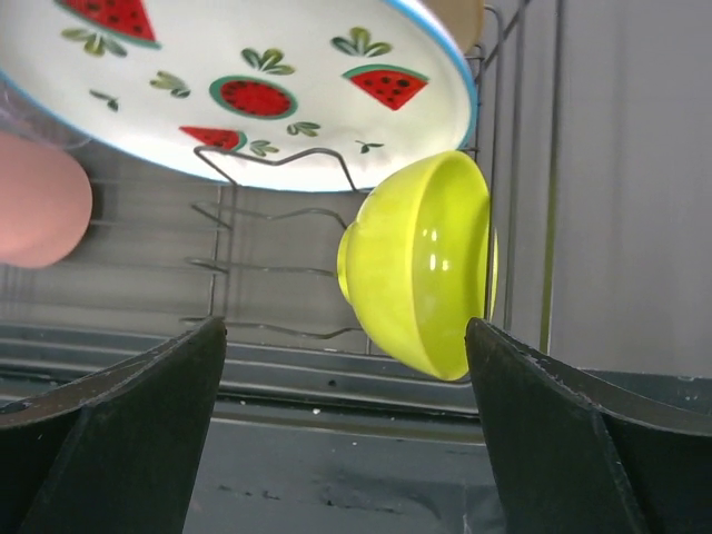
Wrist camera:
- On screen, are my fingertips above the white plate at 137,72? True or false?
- False.
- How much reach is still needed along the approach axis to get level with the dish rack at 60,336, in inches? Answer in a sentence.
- Along the gripper's pointing direction, the dish rack at 60,336 lies ahead of the fingertips by 3.7 in.
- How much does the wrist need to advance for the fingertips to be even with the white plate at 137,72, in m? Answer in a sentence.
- Moving straight along its axis, the tool tip reaches the level of the white plate at 137,72 after 0.108 m.
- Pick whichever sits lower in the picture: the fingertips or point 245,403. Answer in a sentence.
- Point 245,403 is lower in the picture.
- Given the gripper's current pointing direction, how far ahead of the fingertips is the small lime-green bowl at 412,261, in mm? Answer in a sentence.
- Moving straight along its axis, the tool tip reaches the level of the small lime-green bowl at 412,261 after 38 mm.
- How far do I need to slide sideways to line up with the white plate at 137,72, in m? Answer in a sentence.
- With respect to the gripper tips, the lateral displacement of the white plate at 137,72 is 0.092 m left.
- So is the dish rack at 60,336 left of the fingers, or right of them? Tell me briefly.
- The dish rack at 60,336 lies to the gripper's left.
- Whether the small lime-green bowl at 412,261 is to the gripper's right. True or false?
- True
